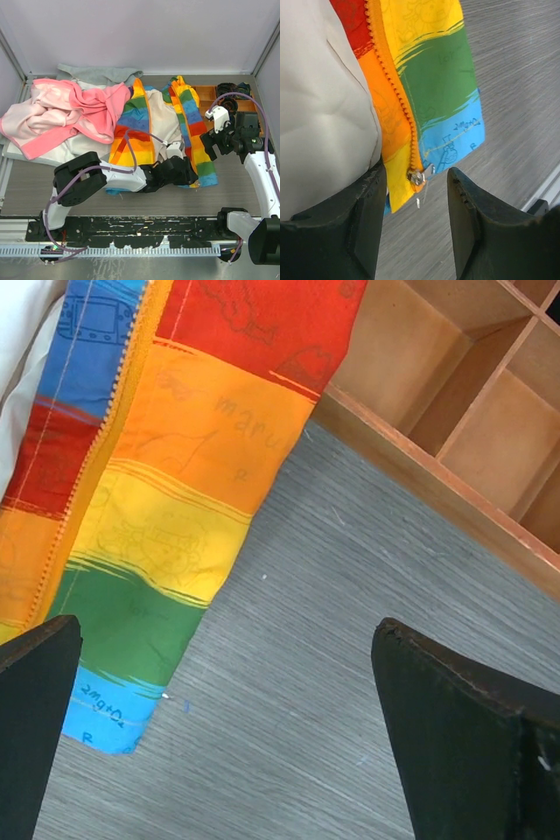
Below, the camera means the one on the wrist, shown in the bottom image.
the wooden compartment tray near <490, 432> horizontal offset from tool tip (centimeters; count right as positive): 15.0
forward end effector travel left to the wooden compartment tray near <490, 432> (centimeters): 15.8
